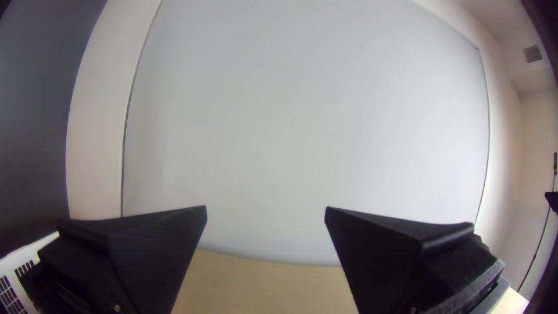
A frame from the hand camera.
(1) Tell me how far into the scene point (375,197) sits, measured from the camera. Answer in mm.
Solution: 640 millimeters.
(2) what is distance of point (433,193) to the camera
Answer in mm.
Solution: 628 millimeters.
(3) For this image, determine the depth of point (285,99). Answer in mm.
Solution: 625 millimeters.
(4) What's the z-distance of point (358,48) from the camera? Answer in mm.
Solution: 599 millimeters.
